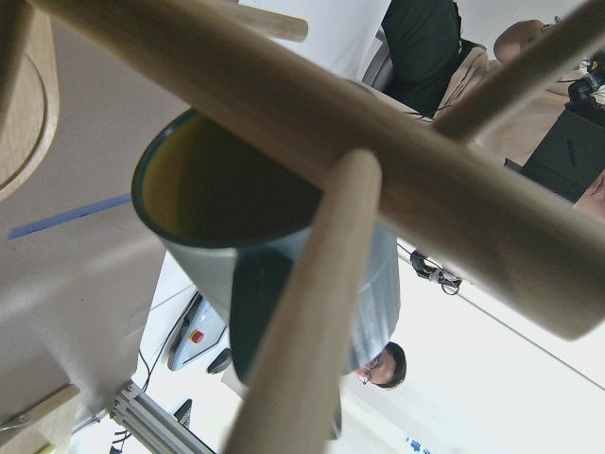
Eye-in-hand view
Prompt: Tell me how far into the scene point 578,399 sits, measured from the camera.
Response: Around 2321 millimetres

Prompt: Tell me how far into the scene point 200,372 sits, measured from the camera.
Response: Around 1370 millimetres

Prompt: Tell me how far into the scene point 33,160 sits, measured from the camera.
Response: Around 298 millimetres

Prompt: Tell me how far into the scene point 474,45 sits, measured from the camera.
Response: Around 1365 millimetres

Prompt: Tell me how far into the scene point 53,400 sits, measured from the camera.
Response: Around 505 millimetres

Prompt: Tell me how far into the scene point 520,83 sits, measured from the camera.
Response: Around 90 millimetres

